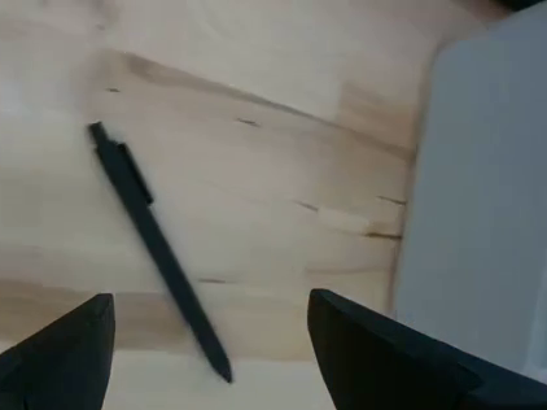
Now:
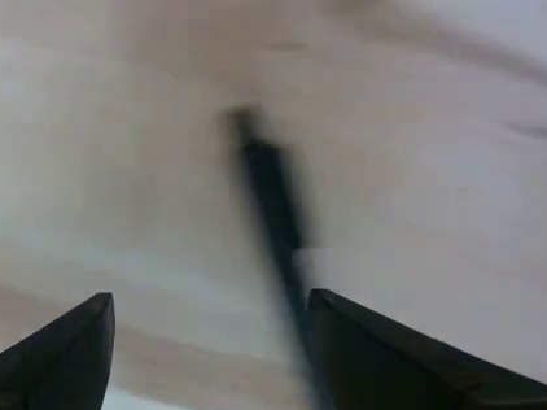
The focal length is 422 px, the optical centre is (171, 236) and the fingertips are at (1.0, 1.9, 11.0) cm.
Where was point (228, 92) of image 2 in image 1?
[81, 118]
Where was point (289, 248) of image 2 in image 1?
[146, 204]
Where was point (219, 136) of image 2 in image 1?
[84, 142]
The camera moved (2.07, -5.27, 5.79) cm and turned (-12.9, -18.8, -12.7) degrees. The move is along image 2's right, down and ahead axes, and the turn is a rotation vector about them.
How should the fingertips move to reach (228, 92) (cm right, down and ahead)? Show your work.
Match in image 1: (81, 118)
Lens distortion: small
Without the rotation = (81, 118) rotated by (12.9, 18.8, 12.7) degrees = (261, 5)
Disparity in y = 5 - 92 = -87 px
Pixels from centre = 5 - 236 = -231 px
Depth = (focal length × move down - pixels from centre × move ahead) / disparity = (422 × (-5.27) - (-231) × 5.79) / (-87) = (-2223.94 - (-1337.49)) / (-87) = -886.45 / (-87) = 10.2 cm
Right of the camera = (x - centre x) × depth / focal length = (228 - 171) × 10.2 / 422 = 1.4 cm
Down from the camera = (y - centre y) × depth / focal length = (92 - 236) × 10.2 / 422 = -3.5 cm
Offset = (right, down, depth) - fingertips = (1.4, -3.5, 10.2) - (1.0, 1.9, 11.0) = (0.4, -5.4, -0.8) cm
Would closing now pinch that exact spot? no
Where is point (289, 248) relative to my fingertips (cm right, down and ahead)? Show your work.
Match in image 1: (146, 204)
Lens distortion: small
Without the rotation = (146, 204) rotated by (12.9, 18.8, 12.7) degrees = (309, 113)
Disparity in y = 113 - 248 = -135 px
Pixels from centre = 113 - 236 = -123 px
Depth = (focal length × move down - pixels from centre × move ahead) / disparity = (422 × (-5.27) - (-123) × 5.79) / (-135) = (-2223.94 - (-712.17)) / (-135) = -1511.77 / (-135) = 11.2 cm
Right of the camera = (x - centre x) × depth / focal length = (289 - 171) × 11.2 / 422 = 3.1 cm
Down from the camera = (y - centre y) × depth / focal length = (248 - 236) × 11.2 / 422 = 0.3 cm
Offset = (right, down, depth) - fingertips = (3.1, 0.3, 11.2) - (1.0, 1.9, 11.0) = (2.1, -1.6, 0.2) cm
Would closing now pinch that exact spot? maybe
